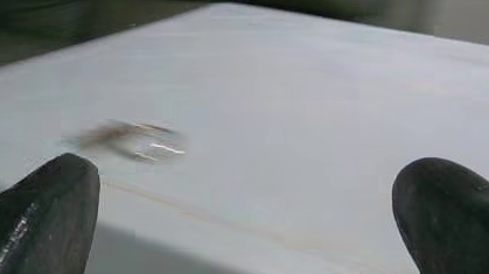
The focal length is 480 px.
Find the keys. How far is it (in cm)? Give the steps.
Pixel: (130, 139)
Endpoints: (76, 134), (186, 148)
Span in pixels = sqrt((186 - 76)^2 + (148 - 134)^2) = 111 px
True span ≈ 7.3 cm
Depth = focal length * true span / span in pixels = 480 * 7.3 / 111 = 31.6 cm
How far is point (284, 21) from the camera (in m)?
0.801
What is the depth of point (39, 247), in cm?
6.9
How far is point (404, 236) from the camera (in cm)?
10.0
